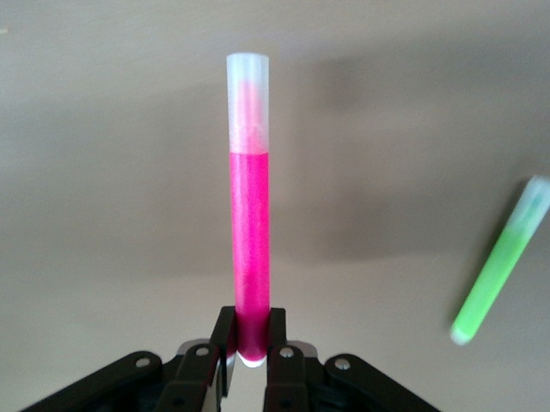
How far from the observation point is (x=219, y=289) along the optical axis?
26.0 centimetres

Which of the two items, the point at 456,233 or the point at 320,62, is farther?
the point at 456,233

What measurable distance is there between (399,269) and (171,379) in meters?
0.177

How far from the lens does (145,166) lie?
0.717 ft

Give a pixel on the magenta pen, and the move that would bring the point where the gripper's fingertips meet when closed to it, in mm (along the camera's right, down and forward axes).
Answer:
(247, 233), offset (-1, -50, -33)

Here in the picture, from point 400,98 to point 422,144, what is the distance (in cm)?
3.1

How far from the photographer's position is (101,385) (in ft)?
0.326

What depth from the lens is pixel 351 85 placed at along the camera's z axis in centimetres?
18.4

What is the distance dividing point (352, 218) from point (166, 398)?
0.162m

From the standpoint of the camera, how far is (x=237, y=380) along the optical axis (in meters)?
0.304

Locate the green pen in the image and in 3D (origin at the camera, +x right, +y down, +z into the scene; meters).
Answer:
(499, 260), at (0.147, 0.035, 0.217)

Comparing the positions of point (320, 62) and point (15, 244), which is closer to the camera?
point (320, 62)

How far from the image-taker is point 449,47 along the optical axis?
172 mm

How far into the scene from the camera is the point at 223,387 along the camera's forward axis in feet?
0.420

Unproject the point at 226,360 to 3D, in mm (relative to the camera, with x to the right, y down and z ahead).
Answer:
(-20, 59, 128)

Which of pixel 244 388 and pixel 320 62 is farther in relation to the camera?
pixel 244 388

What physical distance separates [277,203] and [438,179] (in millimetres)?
102

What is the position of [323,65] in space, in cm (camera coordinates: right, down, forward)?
(2.5, -7.7, 18.1)

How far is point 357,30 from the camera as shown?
6.76 inches
